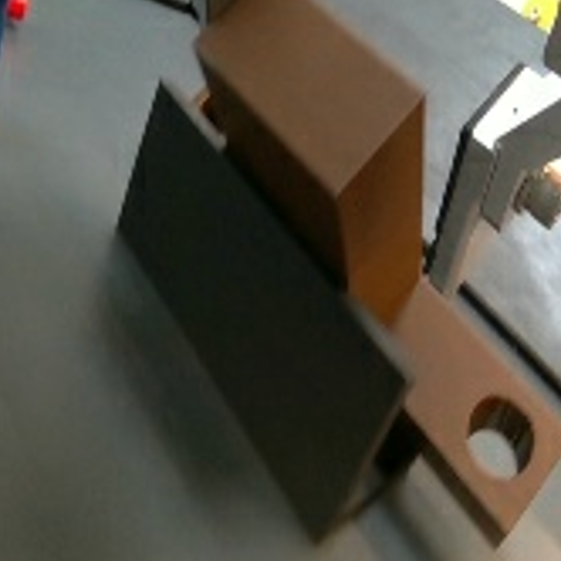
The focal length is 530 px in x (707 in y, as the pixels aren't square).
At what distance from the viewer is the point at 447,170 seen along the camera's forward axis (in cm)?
39.4

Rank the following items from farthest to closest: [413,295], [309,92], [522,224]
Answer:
[522,224]
[413,295]
[309,92]

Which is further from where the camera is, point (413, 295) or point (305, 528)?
point (413, 295)

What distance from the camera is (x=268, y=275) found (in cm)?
16.0

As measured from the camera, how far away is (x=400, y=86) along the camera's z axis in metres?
0.137

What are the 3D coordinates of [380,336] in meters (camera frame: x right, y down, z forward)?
(0.026, 0.011, 0.139)

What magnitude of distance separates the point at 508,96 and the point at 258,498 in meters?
0.104

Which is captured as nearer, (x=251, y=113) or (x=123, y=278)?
(x=251, y=113)

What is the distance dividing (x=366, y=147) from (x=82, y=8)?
0.310 m

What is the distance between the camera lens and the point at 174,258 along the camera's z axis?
0.188 m

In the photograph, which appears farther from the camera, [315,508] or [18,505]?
[315,508]

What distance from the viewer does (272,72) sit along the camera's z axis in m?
0.148

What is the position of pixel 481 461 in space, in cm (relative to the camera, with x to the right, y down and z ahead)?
(8.7, 5.9, 22.9)

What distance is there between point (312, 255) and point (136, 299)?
70mm

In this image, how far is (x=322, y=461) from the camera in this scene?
0.494ft

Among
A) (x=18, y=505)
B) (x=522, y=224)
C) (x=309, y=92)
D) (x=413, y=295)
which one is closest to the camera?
(x=18, y=505)

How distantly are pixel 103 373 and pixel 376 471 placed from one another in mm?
89

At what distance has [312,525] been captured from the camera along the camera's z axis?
154 millimetres

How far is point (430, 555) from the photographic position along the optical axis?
6.82 inches

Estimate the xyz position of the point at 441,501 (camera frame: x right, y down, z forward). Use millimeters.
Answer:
(59, 61, 195)

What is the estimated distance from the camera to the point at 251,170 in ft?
0.533

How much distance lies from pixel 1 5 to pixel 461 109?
0.336 m

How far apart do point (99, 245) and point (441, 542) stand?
144 millimetres
